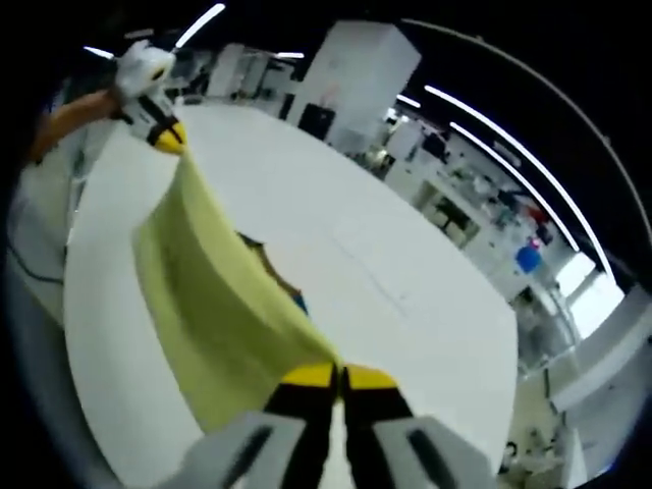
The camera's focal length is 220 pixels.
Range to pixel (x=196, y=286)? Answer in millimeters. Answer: Around 172 mm.
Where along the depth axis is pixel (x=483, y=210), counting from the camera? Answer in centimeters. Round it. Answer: I'd say 300 cm.
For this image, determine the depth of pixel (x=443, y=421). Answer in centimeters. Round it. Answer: It's 27 cm away.
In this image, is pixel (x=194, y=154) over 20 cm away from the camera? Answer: yes
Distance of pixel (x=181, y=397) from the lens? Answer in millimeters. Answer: The depth is 161 mm.
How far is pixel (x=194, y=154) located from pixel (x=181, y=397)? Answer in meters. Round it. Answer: I get 0.68 m.
